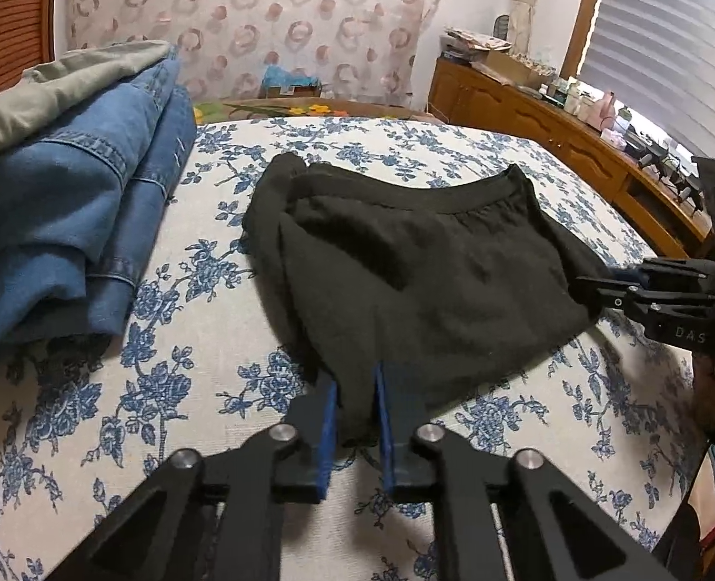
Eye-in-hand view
Answer this for the image: the blue-flowered bed cover at (x=194, y=400) closer to the camera than the wooden dresser at (x=546, y=132)? yep
For the log: distance between the blue-flowered bed cover at (x=194, y=400) and the wooden dresser at (x=546, y=132)? Measure in mm. Leave out the unit. 1661
How far away does the spot at pixel (x=106, y=303) sit from the point where this was shot? Measure in mm. Leave out the unit. 112
If you measured from the camera, how much farther would the spot at pixel (x=131, y=472) be than the spot at pixel (x=560, y=519)? Measure in mm. Leave out the unit. 40
Give the depth of the spot at pixel (x=153, y=123) relative to the camera. Measure in mm. Leave out the unit. 149
How far into the scene is the spot at pixel (x=218, y=193), counting from the camera? Measure in mm. Leave out the unit. 204
How far do you reckon the spot at pixel (x=560, y=519) is from the spot at pixel (x=153, y=123)? Measure in mm. Leave out the unit. 250
